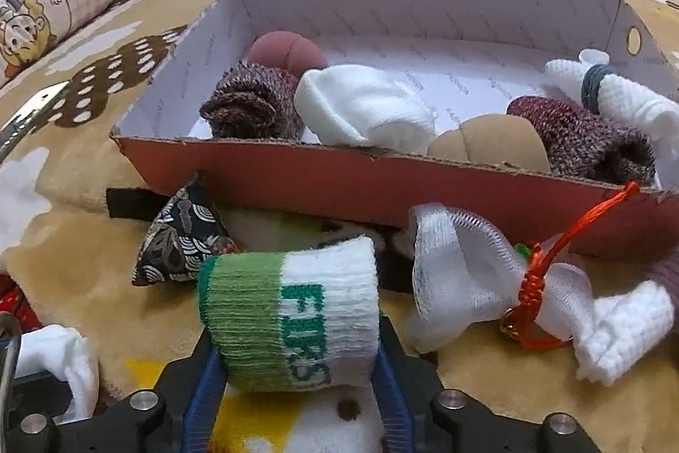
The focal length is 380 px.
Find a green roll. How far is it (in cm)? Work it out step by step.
Pixel: (295, 319)
Opposite edges: (203, 328), (380, 310)
Size in the image = sqrt((380 - 203)^2 + (328 - 310)^2) = 178 px
Actual size ≈ 4.8 cm
Distance = focal length * actual size / size in the image = 380 * 4.8 / 178 = 10.2 cm
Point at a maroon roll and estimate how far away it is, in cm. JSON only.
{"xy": [248, 107], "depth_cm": 14.2}
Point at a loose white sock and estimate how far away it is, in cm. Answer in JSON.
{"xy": [456, 278], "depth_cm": 11.0}
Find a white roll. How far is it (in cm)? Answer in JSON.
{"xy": [363, 110], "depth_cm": 11.7}
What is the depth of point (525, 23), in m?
0.197
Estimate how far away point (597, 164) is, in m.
0.106
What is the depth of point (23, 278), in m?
0.171
